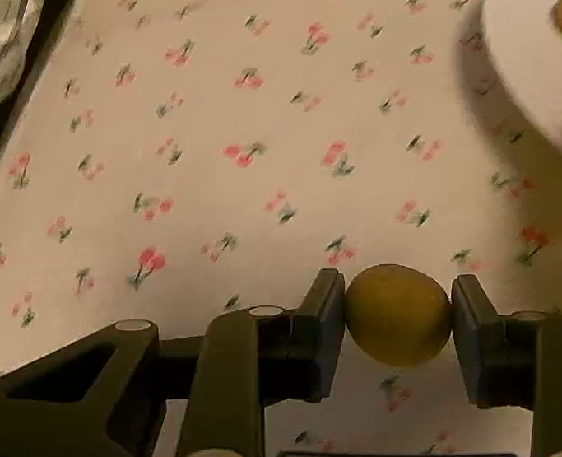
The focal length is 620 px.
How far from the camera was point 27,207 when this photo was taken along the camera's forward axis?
26.5 centimetres

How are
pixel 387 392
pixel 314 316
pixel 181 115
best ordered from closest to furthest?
pixel 314 316 → pixel 387 392 → pixel 181 115

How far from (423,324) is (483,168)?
12.7 centimetres

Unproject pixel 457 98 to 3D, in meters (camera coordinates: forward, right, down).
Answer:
(0.265, 0.079, -0.058)

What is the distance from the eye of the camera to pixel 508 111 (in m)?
0.26

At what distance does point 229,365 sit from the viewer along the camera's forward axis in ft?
0.29

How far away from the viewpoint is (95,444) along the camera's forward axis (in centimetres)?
6.9

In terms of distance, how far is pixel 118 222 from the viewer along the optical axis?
0.26 meters

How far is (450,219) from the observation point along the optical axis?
0.23 m

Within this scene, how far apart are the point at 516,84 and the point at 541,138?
0.05 m

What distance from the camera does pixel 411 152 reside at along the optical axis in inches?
9.93

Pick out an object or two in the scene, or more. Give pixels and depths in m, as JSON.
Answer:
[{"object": "small olive-green fruit", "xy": [399, 326], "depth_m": 0.137}, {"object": "cherry-print cloth", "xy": [251, 110], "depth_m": 0.278}]

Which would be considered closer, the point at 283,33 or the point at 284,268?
the point at 284,268

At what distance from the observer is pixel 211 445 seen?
0.233ft

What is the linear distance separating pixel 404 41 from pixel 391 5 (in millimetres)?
29

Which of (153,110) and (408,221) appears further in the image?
(153,110)

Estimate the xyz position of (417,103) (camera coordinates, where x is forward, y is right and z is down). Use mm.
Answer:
(266, 61, -56)

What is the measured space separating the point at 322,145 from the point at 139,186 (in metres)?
0.08
